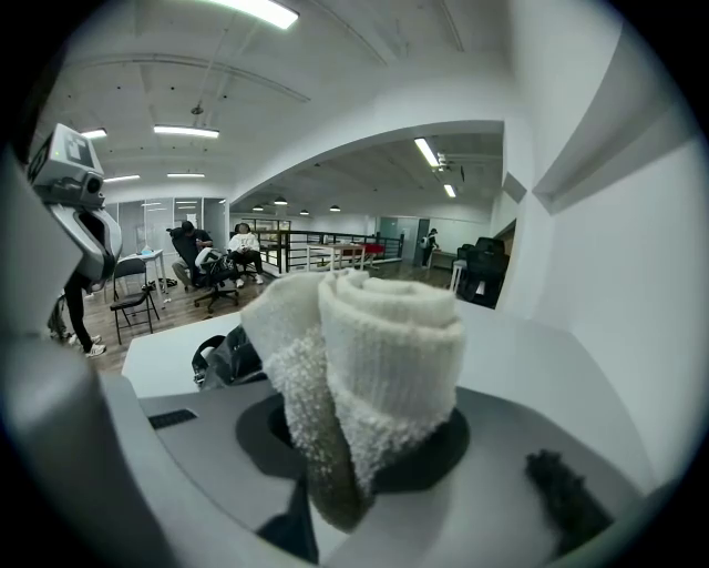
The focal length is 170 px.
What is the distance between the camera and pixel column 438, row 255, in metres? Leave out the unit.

5.61

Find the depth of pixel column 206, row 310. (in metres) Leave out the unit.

1.73

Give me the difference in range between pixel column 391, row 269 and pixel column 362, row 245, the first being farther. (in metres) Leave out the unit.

1.15

